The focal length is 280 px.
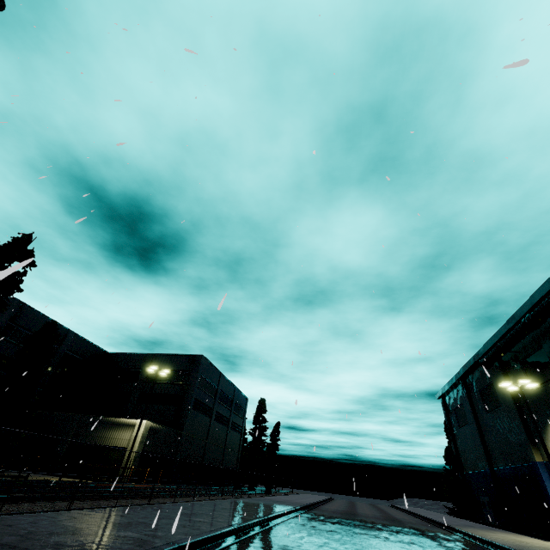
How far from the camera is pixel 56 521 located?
7.83 m

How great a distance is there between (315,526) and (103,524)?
12091 millimetres

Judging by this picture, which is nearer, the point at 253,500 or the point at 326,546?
the point at 326,546

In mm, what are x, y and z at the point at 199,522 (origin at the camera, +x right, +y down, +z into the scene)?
(-2845, 9349, 10406)

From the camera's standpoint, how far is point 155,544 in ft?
21.9

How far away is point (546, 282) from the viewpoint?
68.9 ft

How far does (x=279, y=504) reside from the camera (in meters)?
23.4

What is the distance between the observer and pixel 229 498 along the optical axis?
23.9 m

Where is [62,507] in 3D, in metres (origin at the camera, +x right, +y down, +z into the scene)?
(-7.90, 8.63, 10.21)

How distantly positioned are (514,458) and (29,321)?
54.7 meters

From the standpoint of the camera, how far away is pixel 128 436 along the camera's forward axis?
89.8 feet

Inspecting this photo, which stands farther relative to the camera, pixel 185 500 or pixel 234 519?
pixel 185 500

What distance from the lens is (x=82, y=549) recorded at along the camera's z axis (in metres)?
5.66

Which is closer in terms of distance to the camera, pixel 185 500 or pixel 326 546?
pixel 326 546

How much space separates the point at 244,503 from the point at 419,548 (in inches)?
504

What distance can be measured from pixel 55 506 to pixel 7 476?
33.3 feet

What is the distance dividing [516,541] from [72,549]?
23715mm

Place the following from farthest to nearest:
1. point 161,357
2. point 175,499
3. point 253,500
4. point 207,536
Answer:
point 161,357 → point 253,500 → point 175,499 → point 207,536

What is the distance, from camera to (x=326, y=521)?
18062 mm

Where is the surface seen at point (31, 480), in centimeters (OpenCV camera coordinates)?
(-1393, 1176, 1572)

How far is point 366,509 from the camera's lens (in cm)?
3603

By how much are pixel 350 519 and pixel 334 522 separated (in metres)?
4.57

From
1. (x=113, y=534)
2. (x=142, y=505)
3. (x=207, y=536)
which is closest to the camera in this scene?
(x=113, y=534)
